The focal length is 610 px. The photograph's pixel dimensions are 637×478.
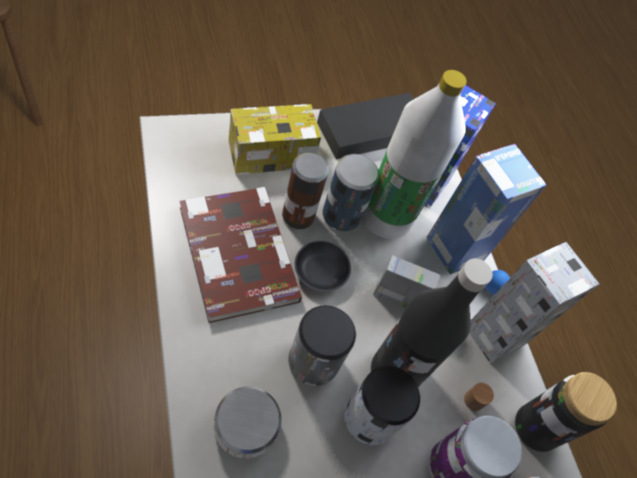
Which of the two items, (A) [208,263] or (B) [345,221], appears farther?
(B) [345,221]

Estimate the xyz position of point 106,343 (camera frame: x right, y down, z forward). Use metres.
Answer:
(-0.584, 0.288, 1.679)

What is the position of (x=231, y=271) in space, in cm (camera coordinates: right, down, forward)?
(-12.7, 4.7, 89.2)

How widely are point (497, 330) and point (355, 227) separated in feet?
0.891

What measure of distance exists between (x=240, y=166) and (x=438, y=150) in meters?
0.338

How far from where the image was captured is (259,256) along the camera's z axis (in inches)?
35.96

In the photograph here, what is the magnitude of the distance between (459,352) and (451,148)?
30.6 centimetres

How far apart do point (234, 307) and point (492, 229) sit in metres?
0.386

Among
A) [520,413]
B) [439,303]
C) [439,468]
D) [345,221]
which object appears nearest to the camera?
[439,303]

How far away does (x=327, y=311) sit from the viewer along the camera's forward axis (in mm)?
784

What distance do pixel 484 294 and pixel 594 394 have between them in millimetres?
258

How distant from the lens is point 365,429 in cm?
76.5

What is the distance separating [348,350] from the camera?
2.504 ft

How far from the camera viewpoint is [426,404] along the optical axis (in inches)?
33.78

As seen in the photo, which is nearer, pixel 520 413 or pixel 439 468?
pixel 439 468

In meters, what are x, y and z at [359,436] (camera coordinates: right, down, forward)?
(0.053, 0.257, 0.795)

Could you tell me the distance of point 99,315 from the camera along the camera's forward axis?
1.718 metres

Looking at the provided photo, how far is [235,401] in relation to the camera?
0.779 metres

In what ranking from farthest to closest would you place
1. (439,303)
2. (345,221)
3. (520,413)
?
(345,221), (520,413), (439,303)

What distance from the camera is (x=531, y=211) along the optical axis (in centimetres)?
219.5

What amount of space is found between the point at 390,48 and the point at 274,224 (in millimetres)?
1787

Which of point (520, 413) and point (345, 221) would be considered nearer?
point (520, 413)

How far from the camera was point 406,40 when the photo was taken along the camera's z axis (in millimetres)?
2569
